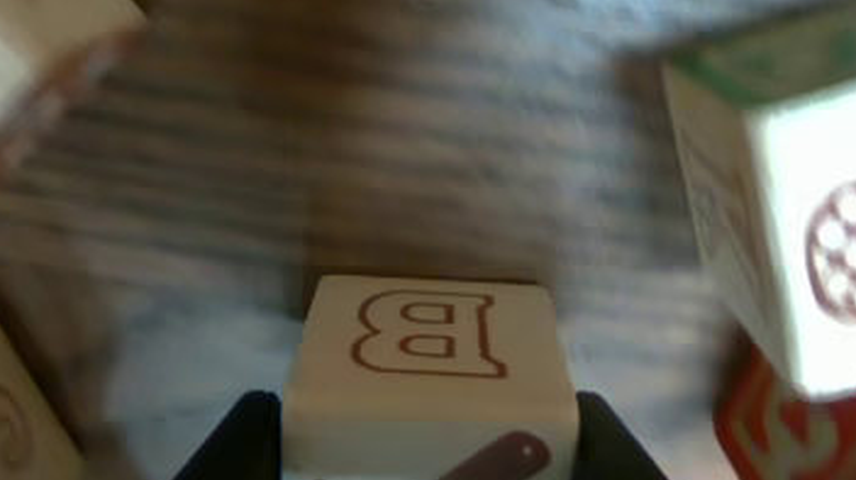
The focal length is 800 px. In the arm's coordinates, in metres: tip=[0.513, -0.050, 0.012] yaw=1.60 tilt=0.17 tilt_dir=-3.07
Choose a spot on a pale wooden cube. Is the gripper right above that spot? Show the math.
Pale wooden cube: pixel (430, 422)
Where the gripper would land: (394, 440)
Offset right in the picture ≈ 0.003 m
Offset up in the picture ≈ 0.012 m
Picture right, in the arm's axes = (cos(yaw), sin(yaw)) = (cos(1.60), sin(1.60)) = (-0.029, 1.000)
Picture up, in the arm's axes = (-sin(yaw), cos(yaw)) = (-1.000, -0.029)
Move = offset right × picture right + offset up × picture up = 0.003 × (-0.029, 1.000) + 0.012 × (-1.000, -0.029) = (-0.012, 0.003) m
Target = tip + move = (0.513, -0.050) + (-0.012, 0.003) = (0.501, -0.047) m
Length of the move = √((-0.012)² + 0.003²) = 0.012 m
Lined up (within 0.02 m)? 0.012 < 0.02, so yes
